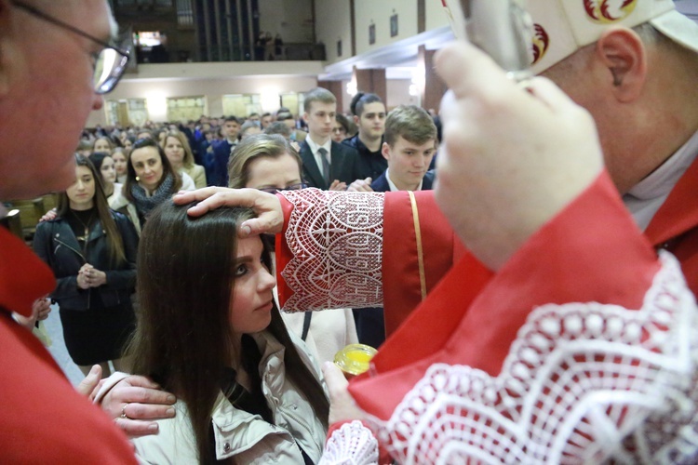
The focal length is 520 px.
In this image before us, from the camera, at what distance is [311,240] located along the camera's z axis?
1.33m

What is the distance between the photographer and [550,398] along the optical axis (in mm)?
445

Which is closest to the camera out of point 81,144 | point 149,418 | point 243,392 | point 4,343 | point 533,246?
point 533,246

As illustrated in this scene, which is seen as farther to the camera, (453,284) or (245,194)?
(245,194)

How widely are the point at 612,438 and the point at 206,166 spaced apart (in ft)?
27.7

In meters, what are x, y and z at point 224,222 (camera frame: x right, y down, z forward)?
(-0.32, -0.03, 1.35)

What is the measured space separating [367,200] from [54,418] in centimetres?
95

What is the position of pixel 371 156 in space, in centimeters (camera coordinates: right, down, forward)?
(21, -68, 472)

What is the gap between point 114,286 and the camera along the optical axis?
2998mm

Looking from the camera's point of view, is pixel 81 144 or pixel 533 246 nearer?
pixel 533 246

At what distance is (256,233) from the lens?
1.34 meters

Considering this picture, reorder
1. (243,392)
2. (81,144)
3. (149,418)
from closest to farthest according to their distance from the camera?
1. (149,418)
2. (243,392)
3. (81,144)

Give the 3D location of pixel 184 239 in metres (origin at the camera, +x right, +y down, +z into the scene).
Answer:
(-0.43, 0.02, 1.36)

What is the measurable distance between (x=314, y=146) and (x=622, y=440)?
4323 mm

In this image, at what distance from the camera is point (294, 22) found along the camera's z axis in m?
23.1

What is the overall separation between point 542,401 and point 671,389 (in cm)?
10

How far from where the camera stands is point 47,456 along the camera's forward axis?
52 cm

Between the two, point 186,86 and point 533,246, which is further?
point 186,86

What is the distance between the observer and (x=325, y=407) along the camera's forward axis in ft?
5.12

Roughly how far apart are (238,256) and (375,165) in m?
3.39

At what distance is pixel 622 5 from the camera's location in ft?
2.29

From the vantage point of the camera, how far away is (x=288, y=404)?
4.81 feet

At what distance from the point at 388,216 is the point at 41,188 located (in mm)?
829
